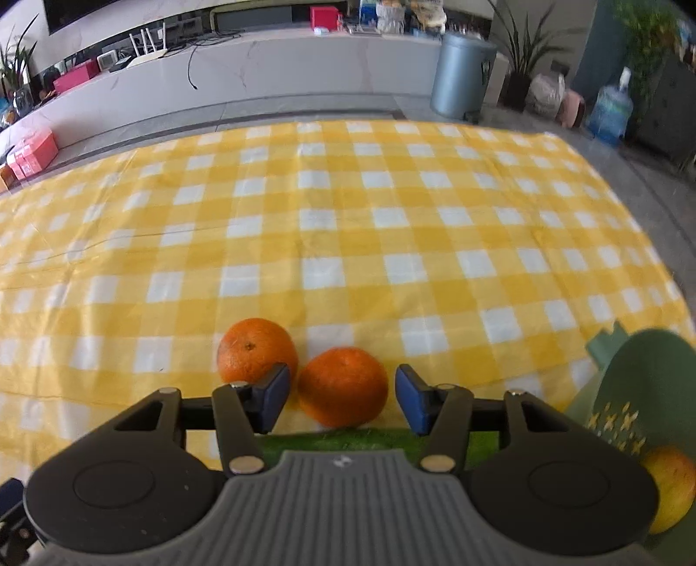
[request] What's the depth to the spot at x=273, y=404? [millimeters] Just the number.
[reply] 107
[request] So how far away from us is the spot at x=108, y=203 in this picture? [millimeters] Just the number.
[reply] 278
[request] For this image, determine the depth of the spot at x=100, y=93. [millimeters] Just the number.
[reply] 1002
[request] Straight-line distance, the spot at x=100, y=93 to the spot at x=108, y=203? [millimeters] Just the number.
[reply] 1433
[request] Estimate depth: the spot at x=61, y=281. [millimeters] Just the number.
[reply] 220
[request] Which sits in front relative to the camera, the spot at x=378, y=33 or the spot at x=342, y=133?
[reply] spot at x=342, y=133
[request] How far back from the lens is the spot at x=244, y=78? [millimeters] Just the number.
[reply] 1172
